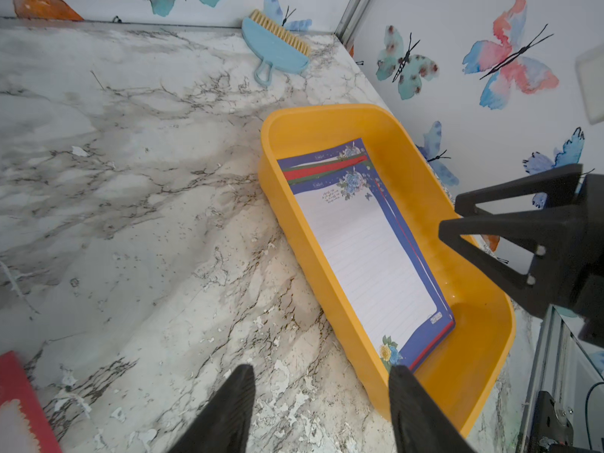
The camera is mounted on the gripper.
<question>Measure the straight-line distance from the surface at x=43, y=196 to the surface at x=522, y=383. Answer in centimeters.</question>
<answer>approx. 63.8 cm</answer>
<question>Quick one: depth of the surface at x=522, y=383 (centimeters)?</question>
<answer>approx. 37.6 cm</answer>
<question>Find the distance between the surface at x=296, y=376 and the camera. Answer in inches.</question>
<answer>approx. 9.7 in</answer>
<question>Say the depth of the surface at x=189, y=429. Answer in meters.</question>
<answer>approx. 0.065 m</answer>
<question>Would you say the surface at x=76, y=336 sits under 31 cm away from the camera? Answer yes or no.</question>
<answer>yes</answer>
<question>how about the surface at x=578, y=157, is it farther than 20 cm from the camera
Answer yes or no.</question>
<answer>yes</answer>
